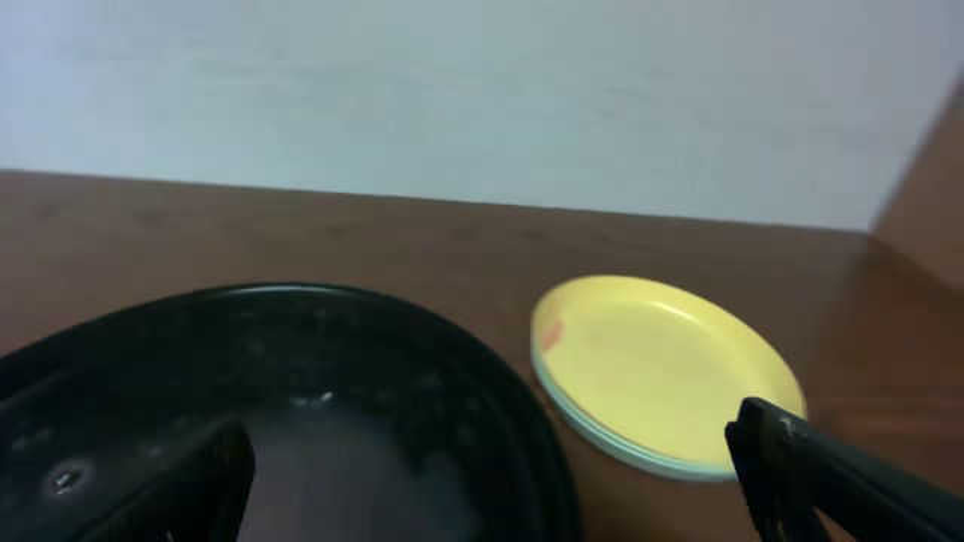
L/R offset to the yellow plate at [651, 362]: 128 millimetres right.
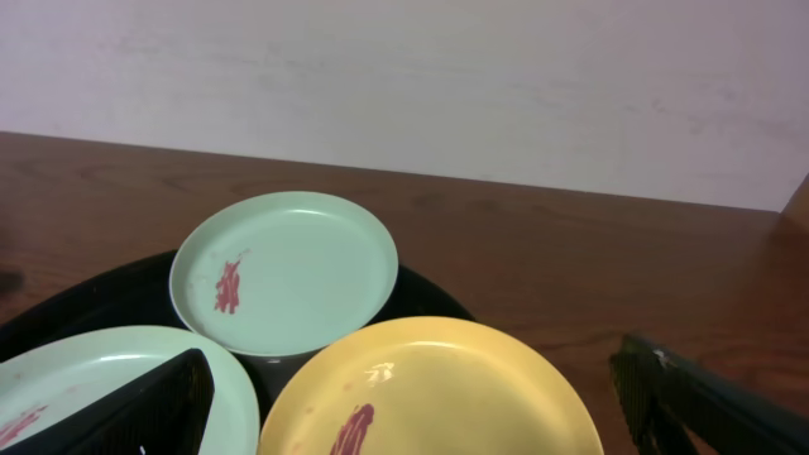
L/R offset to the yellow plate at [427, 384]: 17 millimetres right.
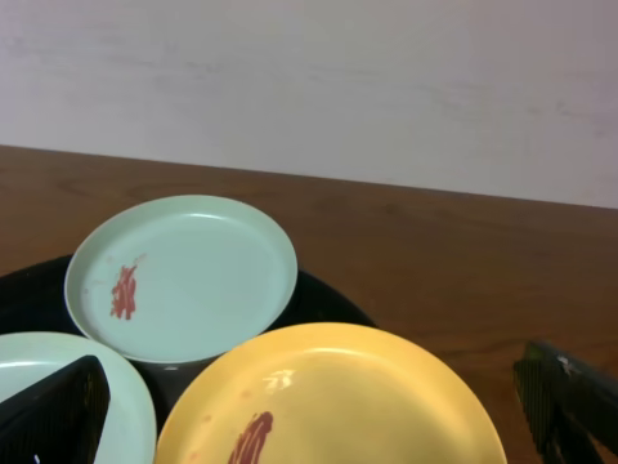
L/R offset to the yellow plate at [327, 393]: 17 millimetres right.
